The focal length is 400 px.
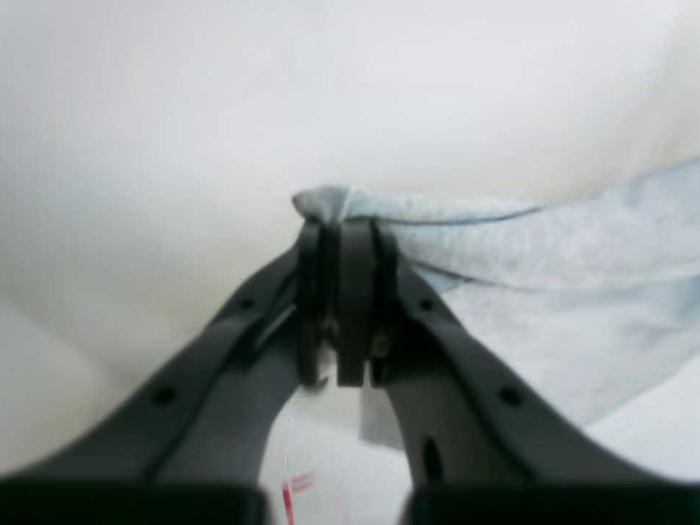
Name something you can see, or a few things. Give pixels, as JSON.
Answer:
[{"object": "t-shirt", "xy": [561, 248]}]

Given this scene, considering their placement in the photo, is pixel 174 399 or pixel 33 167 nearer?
pixel 174 399

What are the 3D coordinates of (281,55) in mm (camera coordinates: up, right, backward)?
(223, -74, -428)

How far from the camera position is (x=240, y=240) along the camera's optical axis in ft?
1.923

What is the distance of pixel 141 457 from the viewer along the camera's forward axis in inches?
2.02

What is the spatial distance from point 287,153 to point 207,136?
0.098 m

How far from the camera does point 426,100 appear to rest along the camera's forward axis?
493 mm

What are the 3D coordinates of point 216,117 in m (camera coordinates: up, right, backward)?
(0.168, -0.155, -0.457)

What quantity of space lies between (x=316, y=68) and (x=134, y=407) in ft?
1.480

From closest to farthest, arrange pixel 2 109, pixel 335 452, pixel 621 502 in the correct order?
pixel 621 502 < pixel 2 109 < pixel 335 452

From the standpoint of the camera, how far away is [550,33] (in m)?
0.471

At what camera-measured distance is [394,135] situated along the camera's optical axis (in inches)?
20.35

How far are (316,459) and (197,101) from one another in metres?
0.516

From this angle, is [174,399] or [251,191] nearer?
[174,399]

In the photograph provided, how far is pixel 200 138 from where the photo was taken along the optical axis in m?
0.469

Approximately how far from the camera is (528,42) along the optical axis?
473 millimetres

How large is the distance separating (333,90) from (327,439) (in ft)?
1.625

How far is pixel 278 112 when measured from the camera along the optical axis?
18.40 inches
